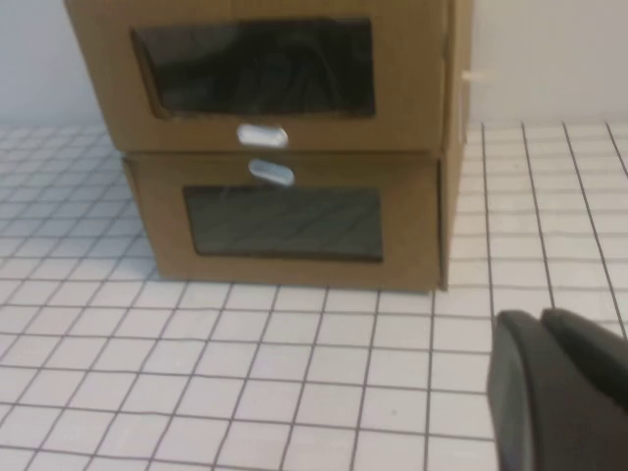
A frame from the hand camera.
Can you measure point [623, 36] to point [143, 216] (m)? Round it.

It comes to 0.56 m.

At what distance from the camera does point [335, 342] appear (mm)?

It's about 500 mm away.

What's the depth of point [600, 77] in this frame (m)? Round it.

0.70 m or so.

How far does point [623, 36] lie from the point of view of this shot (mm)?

I'd say 664 mm.

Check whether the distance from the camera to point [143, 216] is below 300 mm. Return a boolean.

false

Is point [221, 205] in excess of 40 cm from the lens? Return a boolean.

true

